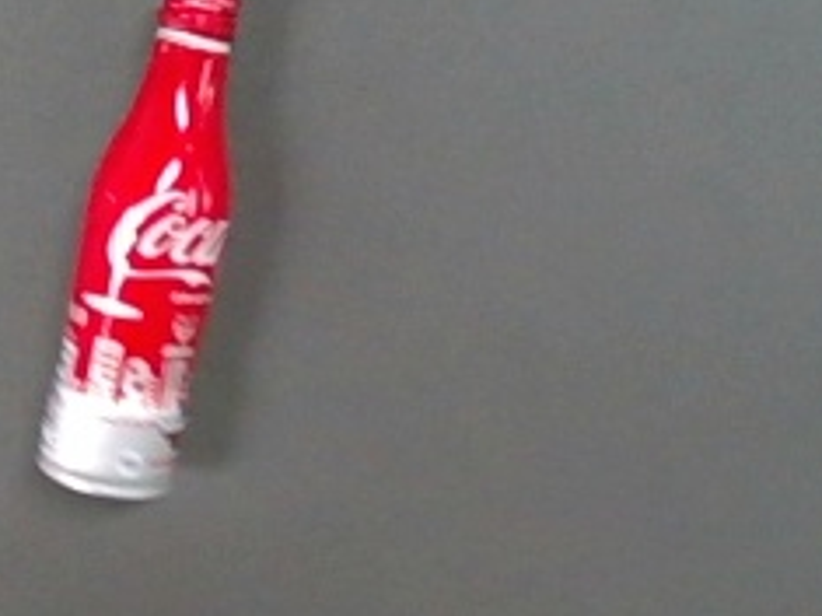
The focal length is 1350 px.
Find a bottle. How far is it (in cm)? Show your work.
Location: (159, 215)
Edge pixels: (86, 225), (217, 252)
Size in pixels = sqrt((217 - 86)^2 + (252 - 225)^2) = 134 px
Actual size ≈ 4.8 cm
Depth = focal length * actual size / size in pixels = 1350 * 4.8 / 134 = 48.4 cm
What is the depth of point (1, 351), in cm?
53.8
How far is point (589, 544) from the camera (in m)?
0.56
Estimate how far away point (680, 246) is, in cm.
52.7
